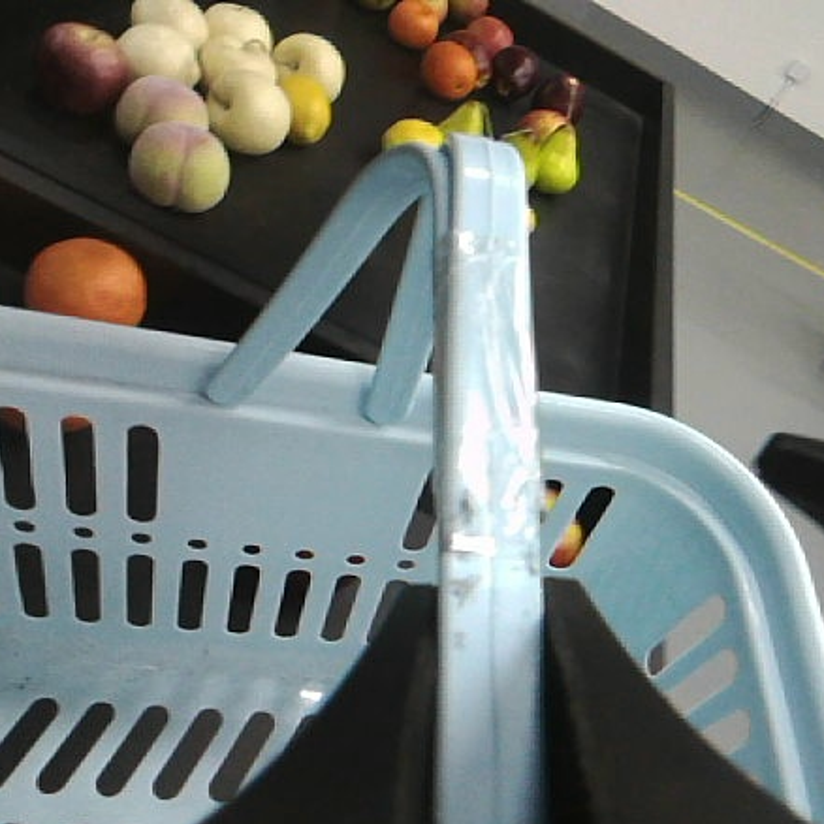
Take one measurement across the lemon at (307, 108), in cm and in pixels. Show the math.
True size ≈ 7.6 cm
Edges: (301, 73), (313, 142)
Size in the image = √((313 - 301)² + (142 - 73)²) = 70 px
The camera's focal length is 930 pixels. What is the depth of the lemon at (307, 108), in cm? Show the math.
Depth = focal length · true size / size in the image = 930 · 7.6 / 70 = 101.0 cm
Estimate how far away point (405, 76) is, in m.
1.275
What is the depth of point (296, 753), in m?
0.078
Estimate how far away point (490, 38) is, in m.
1.374
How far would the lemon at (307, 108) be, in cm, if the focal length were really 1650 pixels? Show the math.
Depth = focal length · true size / size in the image = 1650 · 7.6 / 70 = 179.1 cm
